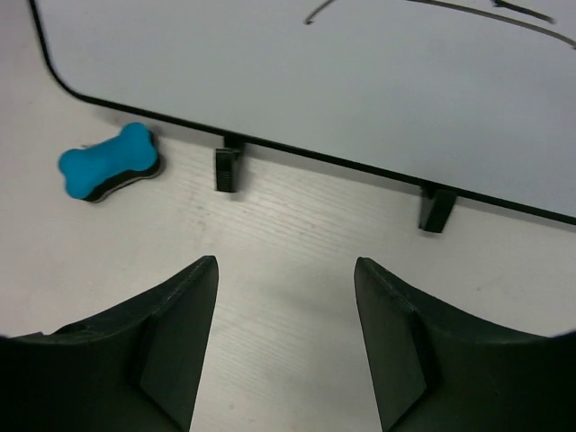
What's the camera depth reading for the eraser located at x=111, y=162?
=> ~0.259 m.
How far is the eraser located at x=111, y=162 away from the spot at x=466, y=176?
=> ~0.253 m.
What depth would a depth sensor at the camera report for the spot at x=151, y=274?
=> ~0.264 m.
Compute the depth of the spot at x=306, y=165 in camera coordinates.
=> ~0.265 m.
